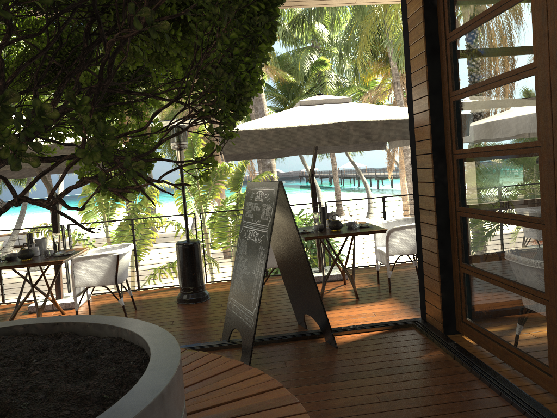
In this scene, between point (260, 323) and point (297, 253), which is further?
point (260, 323)

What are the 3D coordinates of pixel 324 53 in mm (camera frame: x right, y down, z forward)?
(3198, -10202, 33557)

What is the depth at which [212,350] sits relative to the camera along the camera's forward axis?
409cm

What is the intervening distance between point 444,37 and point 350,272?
12.1ft

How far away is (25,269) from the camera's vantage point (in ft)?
72.6

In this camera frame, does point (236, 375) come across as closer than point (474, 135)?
Yes

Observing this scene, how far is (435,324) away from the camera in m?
4.12

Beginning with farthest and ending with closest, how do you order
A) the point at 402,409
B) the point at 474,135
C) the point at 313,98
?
the point at 313,98 → the point at 474,135 → the point at 402,409

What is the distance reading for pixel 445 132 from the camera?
12.8 feet

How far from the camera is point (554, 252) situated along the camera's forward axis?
2.71m

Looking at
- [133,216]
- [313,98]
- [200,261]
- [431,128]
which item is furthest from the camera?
[133,216]

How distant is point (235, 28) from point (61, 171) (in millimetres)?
6102

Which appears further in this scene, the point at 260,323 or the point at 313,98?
the point at 313,98

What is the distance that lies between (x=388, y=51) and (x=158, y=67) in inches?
825

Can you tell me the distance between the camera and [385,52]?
25.1m

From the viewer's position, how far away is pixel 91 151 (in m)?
0.87

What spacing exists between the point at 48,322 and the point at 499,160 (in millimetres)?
2848

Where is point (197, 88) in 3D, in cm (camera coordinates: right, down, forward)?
(-20, -27, 116)

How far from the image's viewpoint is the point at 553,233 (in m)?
2.70

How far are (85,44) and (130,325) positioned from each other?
1196mm

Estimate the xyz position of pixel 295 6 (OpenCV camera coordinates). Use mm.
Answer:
(154, -1790, 4477)

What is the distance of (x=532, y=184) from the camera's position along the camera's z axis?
288cm

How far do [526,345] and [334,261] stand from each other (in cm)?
268
